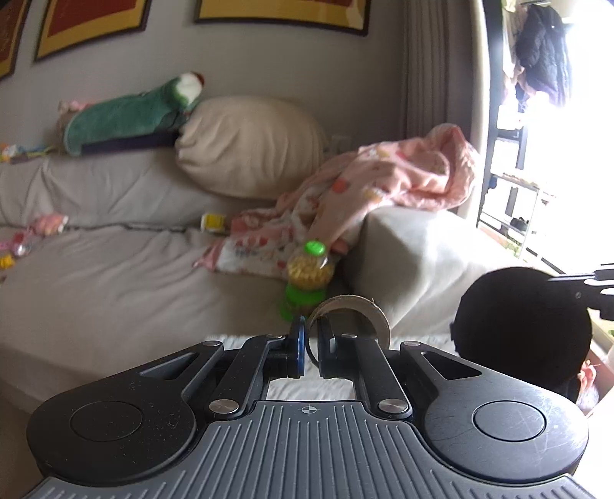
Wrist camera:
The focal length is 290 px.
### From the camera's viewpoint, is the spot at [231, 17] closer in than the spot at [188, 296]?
No

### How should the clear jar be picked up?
Keep it upright and grip its sides gently.

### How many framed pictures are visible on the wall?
Three framed pictures are at least partly visible.

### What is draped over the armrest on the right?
a pink patterned blanket

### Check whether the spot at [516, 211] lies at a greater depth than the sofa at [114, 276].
Yes

